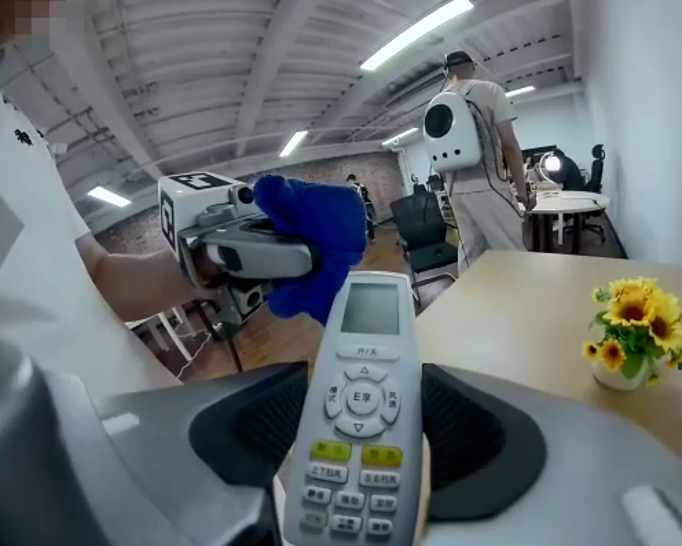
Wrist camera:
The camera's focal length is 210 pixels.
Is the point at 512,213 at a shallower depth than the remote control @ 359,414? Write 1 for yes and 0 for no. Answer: 0
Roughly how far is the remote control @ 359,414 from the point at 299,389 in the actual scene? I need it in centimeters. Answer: I get 3.0cm.
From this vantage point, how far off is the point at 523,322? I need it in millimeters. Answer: 373mm.
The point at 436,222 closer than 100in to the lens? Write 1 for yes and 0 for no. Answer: 1
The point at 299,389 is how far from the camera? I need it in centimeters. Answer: That's 8.9cm.
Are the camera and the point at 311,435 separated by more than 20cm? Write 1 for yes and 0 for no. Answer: 0
